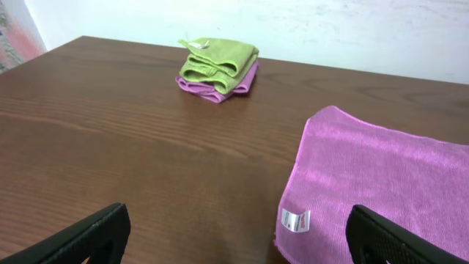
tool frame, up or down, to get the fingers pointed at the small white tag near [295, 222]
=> down
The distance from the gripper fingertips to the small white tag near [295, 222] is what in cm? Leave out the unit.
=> 18.8
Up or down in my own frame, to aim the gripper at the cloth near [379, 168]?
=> down
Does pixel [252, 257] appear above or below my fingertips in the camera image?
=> below
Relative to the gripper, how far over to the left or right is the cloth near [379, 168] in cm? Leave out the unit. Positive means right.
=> 20.0
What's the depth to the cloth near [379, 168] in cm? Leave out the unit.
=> 32.8
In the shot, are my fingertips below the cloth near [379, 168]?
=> yes
